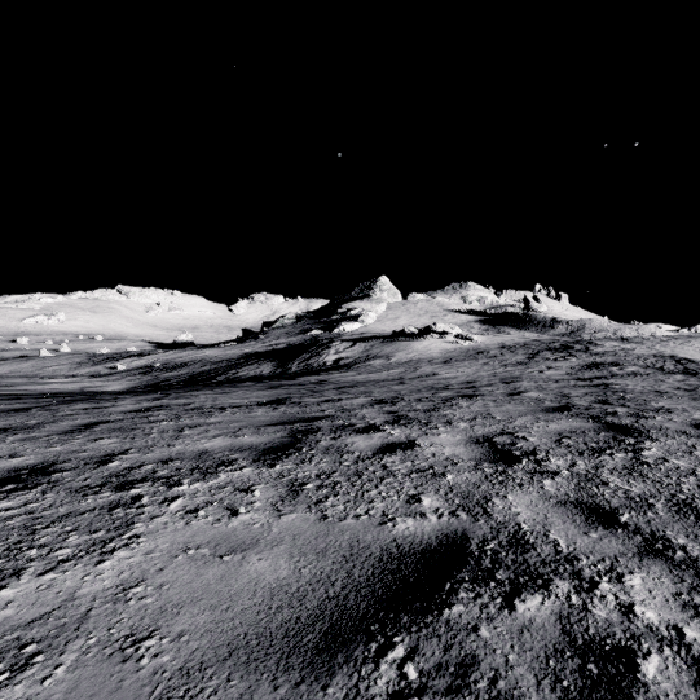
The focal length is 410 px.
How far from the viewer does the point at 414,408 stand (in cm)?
693

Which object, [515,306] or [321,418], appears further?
[515,306]

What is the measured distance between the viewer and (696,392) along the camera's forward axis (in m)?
9.70

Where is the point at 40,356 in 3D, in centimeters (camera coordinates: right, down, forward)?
(-4117, 102, 5748)

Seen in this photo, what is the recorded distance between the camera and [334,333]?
2245 inches

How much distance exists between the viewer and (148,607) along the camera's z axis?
1.63m

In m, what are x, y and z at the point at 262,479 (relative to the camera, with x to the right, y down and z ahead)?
(-0.66, 0.99, 3.17)

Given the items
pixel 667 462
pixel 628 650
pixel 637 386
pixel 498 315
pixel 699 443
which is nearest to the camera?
pixel 628 650

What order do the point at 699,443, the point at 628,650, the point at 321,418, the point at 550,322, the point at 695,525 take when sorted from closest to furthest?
the point at 628,650 → the point at 695,525 → the point at 699,443 → the point at 321,418 → the point at 550,322

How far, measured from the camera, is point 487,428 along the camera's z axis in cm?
504

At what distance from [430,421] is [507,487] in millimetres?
2617

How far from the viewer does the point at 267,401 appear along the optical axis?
8.19m

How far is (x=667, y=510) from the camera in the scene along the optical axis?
2.50 m

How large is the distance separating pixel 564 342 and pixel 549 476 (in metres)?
32.1

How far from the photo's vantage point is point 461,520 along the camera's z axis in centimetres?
239

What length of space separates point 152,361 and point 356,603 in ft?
156

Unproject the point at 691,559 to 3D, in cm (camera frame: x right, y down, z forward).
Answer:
(166, 102, 192)

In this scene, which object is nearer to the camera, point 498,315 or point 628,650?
point 628,650

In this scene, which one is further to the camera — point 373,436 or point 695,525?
point 373,436

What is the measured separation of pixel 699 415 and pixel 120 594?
7.48 metres

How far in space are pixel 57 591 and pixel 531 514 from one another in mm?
2425

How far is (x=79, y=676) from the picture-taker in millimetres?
1300

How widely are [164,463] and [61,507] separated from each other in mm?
990
